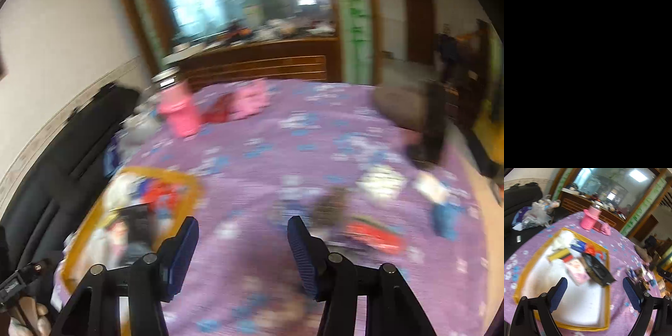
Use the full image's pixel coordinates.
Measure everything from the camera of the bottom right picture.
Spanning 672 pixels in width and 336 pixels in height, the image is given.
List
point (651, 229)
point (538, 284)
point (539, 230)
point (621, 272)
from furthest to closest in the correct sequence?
1. point (651, 229)
2. point (539, 230)
3. point (621, 272)
4. point (538, 284)

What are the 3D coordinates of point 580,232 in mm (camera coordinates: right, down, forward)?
(-40, -107, 434)

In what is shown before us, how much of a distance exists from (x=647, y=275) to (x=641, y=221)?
111.1 centimetres

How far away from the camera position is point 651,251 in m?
2.831

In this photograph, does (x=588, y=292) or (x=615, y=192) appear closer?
(x=588, y=292)

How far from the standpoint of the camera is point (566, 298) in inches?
7.07

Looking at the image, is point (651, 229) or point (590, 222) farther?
point (651, 229)

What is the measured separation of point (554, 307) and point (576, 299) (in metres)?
0.139

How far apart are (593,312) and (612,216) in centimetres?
127.9

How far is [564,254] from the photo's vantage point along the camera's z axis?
252 mm

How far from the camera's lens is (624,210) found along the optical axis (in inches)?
47.91

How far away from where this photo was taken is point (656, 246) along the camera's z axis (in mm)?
2639

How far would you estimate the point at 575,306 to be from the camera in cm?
17.3

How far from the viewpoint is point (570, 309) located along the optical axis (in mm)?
160

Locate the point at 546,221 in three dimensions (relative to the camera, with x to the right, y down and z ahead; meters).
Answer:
(-0.507, -0.375, 0.842)

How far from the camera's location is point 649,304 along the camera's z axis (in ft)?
0.153

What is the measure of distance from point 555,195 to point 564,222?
49.33 inches
